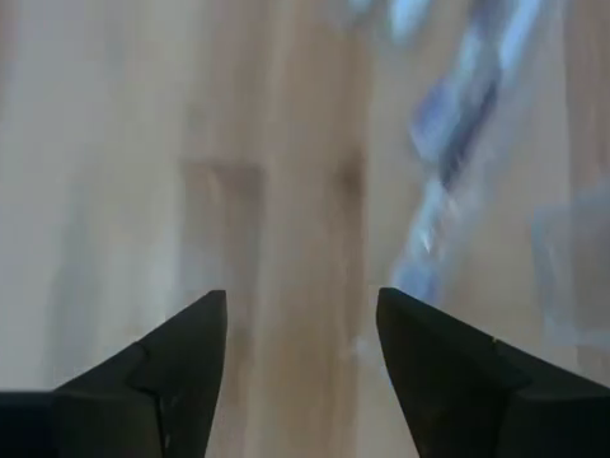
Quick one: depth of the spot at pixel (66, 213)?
About 176mm
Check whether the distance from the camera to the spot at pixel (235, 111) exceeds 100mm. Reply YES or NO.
YES
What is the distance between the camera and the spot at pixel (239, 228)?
About 178mm
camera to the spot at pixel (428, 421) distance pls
About 82mm
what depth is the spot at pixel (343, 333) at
About 172mm
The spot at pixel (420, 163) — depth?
About 187mm
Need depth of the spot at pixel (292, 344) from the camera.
About 171mm
